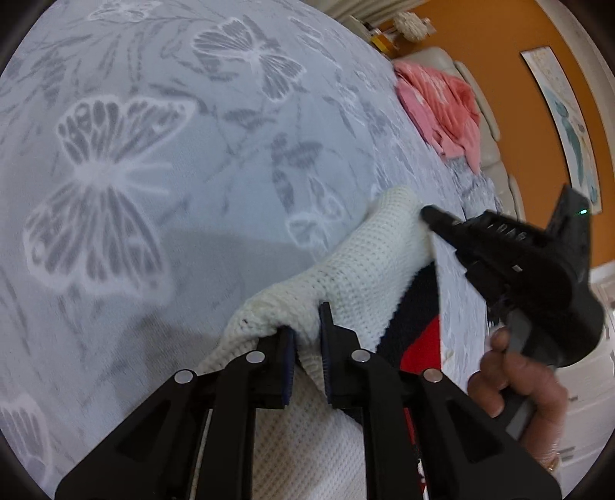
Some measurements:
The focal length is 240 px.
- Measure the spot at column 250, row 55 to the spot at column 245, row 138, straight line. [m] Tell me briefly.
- 0.113 meters
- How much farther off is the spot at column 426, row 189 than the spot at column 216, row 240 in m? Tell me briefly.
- It's 0.376 meters farther away.
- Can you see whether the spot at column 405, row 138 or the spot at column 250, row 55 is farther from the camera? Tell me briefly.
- The spot at column 405, row 138 is the farther one.
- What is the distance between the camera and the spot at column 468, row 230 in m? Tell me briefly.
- Roughly 0.141 meters from the viewpoint.
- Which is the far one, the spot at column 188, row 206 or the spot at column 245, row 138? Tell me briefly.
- The spot at column 245, row 138 sits farther back.
